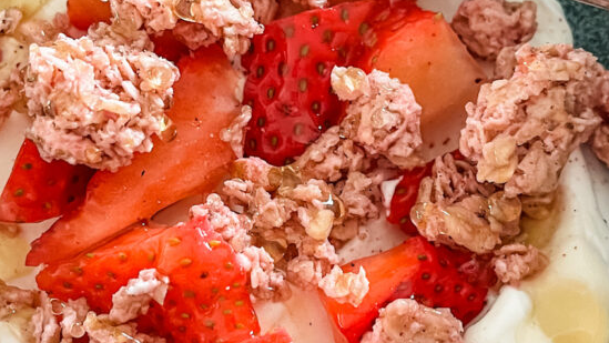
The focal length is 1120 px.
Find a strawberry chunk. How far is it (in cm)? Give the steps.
Location: (189, 293)
Opposite edges: (47, 266), (251, 304)
Span in the image = sqrt((251 - 47)^2 + (304 - 266)^2) = 208 px
Physical span: about 2.7 cm
Depth = focal length * physical span / span in the image = 1120 * 2.7 / 208 = 14.5 cm
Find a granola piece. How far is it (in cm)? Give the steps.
Location: (97, 98)
Opposite edges: (28, 111), (176, 79)
Span in the image = sqrt((176 - 28)^2 + (111 - 79)^2) = 151 px
Physical span: about 2.0 cm
Depth = focal length * physical span / span in the image = 1120 * 2.0 / 151 = 14.8 cm
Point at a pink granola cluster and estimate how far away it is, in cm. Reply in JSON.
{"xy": [569, 120], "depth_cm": 15.0}
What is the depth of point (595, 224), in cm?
15.4
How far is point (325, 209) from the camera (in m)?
0.149
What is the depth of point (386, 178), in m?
0.160
